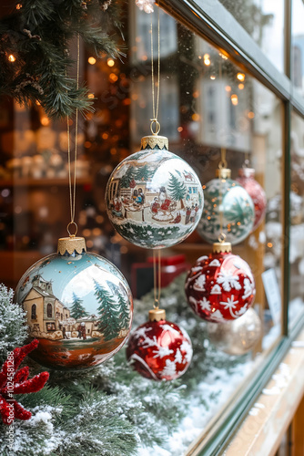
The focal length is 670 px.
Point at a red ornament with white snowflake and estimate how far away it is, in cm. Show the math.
Location: (220, 285)
Opposite edges: (215, 322), (226, 243)
Apparent size = √((226 - 215)² + (322 - 243)²) = 80 px
Real size ≈ 8.9 cm
Depth = focal length × real size / apparent size = 670 × 8.9 / 80 = 74.5 cm
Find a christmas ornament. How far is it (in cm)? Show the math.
Location: (76, 306)
Opposite edges: (63, 238), (86, 367)
Apparent size = √((86 - 63)² + (367 - 238)²) = 131 px
Real size ≈ 11.2 cm
Depth = focal length × real size / apparent size = 670 × 11.2 / 131 = 57.3 cm
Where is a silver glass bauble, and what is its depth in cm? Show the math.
Location: (154, 196)
Opposite edges: (149, 136), (157, 247)
Apparent size = √((157 - 149)² + (247 - 136)²) = 111 px
Real size ≈ 10.3 cm
Depth = focal length × real size / apparent size = 670 × 10.3 / 111 = 62.2 cm
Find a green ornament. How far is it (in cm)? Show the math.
Location: (229, 211)
Opposite edges: (226, 178), (228, 242)
Apparent size = √((228 - 226)² + (242 - 178)²) = 64 px
Real size ≈ 7.7 cm
Depth = focal length × real size / apparent size = 670 × 7.7 / 64 = 80.6 cm
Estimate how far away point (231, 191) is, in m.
0.810
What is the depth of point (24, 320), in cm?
57.4
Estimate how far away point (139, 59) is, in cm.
107.7
